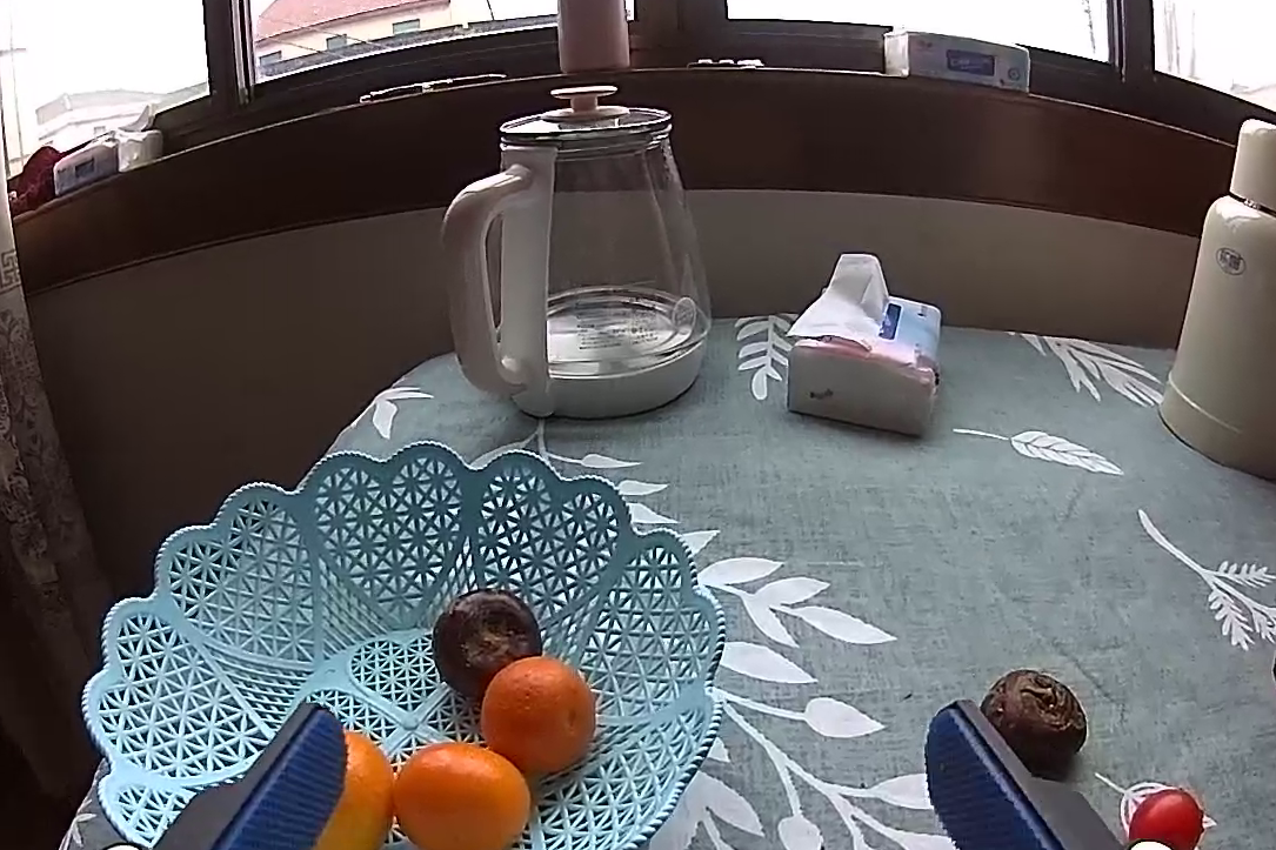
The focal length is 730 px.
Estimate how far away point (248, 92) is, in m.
0.68
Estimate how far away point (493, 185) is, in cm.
36.4
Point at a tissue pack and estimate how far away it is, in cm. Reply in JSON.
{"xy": [862, 361], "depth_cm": 41.7}
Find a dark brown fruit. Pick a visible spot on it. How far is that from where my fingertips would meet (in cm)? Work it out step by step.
Where the fingertips would meet: pixel (629, 696), depth ≈ 13.1 cm
Dark brown fruit: pixel (483, 631), depth ≈ 25.4 cm
Forward = object depth − fingertip depth = 25.4 − 13.1 = 12.3 cm
Right of the fingertips ≈ -5.2 cm
Down from the fingertips ≈ 1.0 cm
Total distance = √(forward² + right² + down²) = √(12.3² + (-5.2)² + 1.0²) = 13.4 cm
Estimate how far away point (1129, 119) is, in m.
0.51
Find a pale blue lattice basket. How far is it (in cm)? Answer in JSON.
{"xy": [314, 589], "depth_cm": 28.2}
